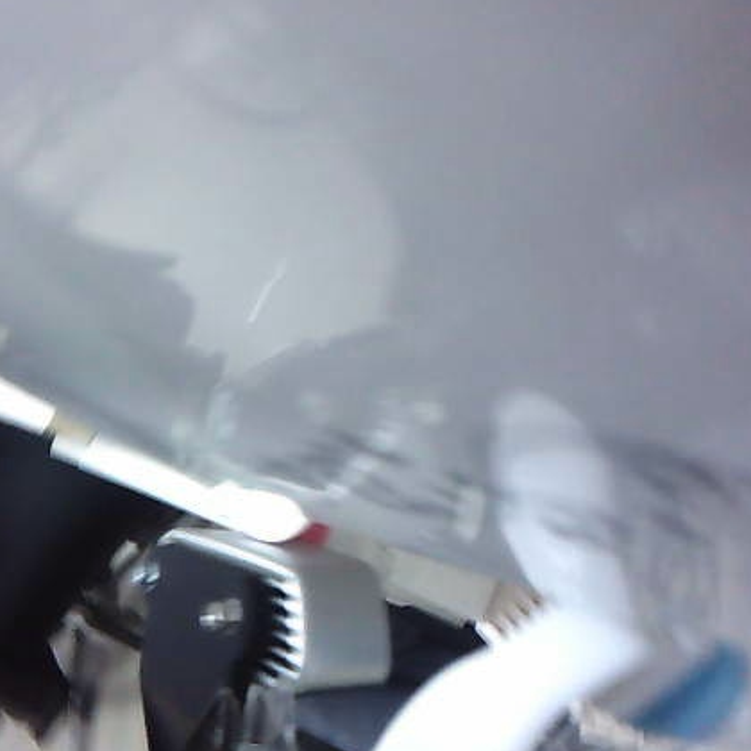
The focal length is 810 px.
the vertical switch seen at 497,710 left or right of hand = right
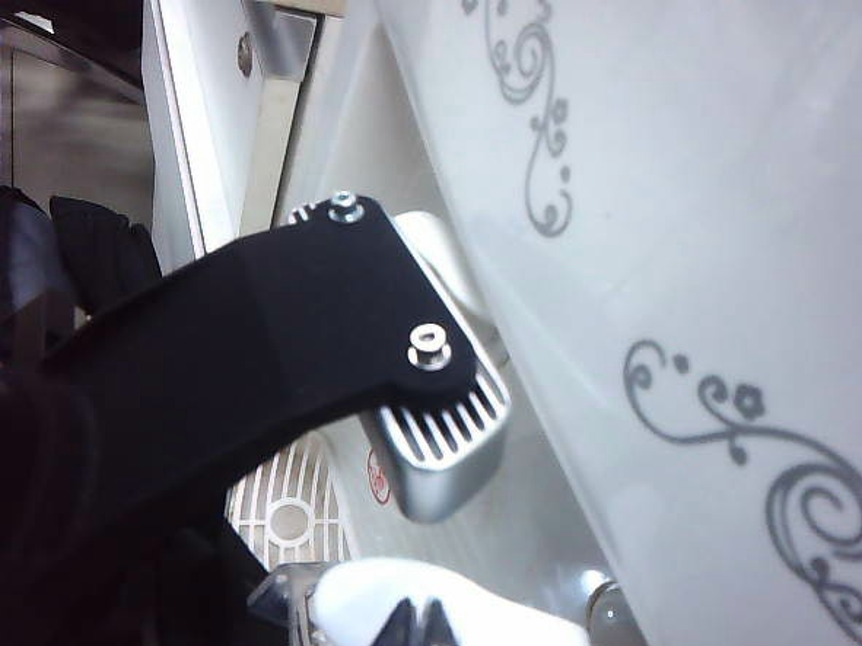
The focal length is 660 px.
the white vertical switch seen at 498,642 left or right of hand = right
